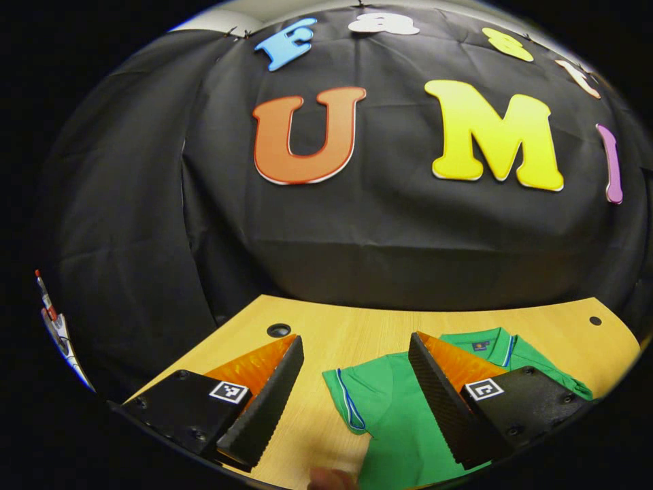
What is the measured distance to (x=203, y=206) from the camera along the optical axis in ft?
1.81

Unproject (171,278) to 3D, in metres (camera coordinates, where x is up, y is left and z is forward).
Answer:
(-0.107, 0.464, 0.518)

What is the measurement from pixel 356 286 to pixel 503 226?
0.37 meters

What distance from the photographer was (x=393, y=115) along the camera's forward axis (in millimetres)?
387

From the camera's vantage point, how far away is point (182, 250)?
0.55 meters

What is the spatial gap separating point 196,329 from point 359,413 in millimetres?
603

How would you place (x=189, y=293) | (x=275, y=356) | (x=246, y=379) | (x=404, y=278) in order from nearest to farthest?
(x=246, y=379), (x=275, y=356), (x=404, y=278), (x=189, y=293)

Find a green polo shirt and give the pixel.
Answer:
(394, 415)

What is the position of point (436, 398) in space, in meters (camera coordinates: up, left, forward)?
(-0.087, -0.051, 0.072)

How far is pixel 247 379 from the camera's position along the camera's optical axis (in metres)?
0.08

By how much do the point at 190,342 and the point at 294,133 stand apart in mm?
771

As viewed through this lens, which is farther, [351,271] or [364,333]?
[351,271]

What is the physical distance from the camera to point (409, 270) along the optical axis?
17.36 inches

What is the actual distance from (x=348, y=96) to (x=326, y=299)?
581 millimetres

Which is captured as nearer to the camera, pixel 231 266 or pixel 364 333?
pixel 364 333

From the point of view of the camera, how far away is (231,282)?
62.3cm

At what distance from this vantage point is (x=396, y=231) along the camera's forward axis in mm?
429

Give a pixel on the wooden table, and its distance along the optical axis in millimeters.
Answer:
[359,330], 400 millimeters

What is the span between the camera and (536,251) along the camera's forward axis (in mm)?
324
